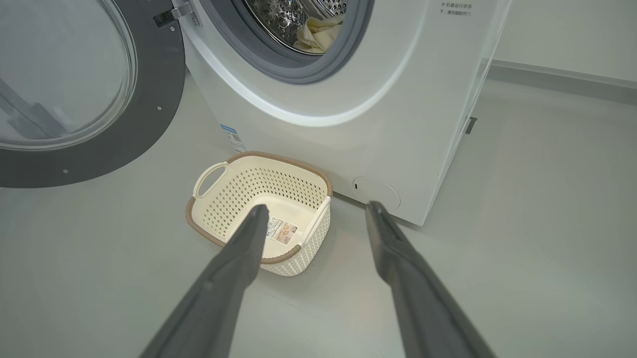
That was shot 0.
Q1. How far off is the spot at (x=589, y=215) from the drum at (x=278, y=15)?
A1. 30.9 in.

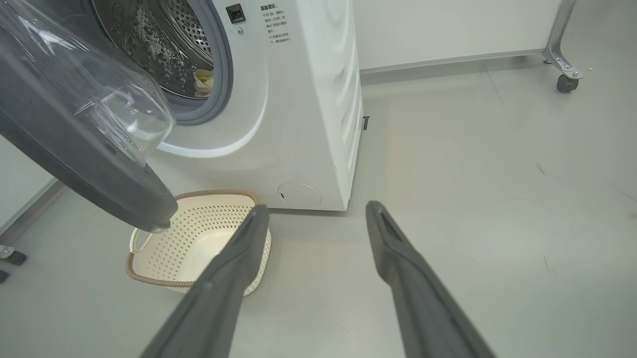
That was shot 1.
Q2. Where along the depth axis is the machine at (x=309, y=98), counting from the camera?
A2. 14.8 in.

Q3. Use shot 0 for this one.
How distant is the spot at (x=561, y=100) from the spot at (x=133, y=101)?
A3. 43.8 in.

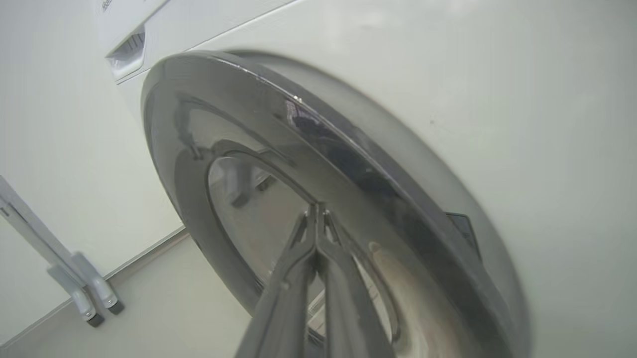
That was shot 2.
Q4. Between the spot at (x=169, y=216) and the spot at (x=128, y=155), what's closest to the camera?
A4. The spot at (x=128, y=155).

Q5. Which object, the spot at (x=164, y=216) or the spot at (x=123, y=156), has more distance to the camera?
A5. The spot at (x=164, y=216).

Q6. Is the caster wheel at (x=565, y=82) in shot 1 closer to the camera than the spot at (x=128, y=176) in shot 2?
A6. Yes.

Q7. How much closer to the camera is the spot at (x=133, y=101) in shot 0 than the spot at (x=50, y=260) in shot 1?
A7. 13.6 in.

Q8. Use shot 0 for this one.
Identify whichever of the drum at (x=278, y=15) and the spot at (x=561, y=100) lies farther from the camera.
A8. The spot at (x=561, y=100).

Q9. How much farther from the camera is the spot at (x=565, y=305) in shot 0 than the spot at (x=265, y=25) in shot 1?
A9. 3.3 in.

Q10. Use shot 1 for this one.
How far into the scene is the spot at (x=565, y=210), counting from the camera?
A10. 19.1 in.

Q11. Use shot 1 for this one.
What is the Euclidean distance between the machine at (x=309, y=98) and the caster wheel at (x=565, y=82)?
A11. 33.4 in.

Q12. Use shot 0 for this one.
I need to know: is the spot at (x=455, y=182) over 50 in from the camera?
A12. No.

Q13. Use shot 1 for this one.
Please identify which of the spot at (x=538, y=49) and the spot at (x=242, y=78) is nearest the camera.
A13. The spot at (x=242, y=78).

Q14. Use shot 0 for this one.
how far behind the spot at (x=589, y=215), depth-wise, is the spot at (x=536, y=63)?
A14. 7.8 in.

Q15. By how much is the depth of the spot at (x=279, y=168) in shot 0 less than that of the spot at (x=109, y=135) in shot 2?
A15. 12.1 in.

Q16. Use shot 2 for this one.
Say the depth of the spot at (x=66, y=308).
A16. 35.4 in.

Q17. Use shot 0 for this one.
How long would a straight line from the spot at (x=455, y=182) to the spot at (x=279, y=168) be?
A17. 16.6 in.

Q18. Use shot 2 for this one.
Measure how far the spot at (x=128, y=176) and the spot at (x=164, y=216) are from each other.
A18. 9.0 in.

